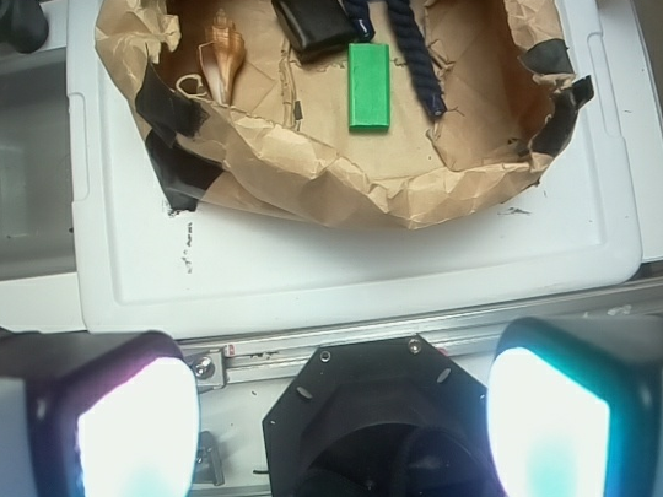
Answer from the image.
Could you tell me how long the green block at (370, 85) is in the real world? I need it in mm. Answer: 63
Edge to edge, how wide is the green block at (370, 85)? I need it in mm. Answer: 30
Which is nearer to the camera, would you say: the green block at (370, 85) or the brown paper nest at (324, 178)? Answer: brown paper nest
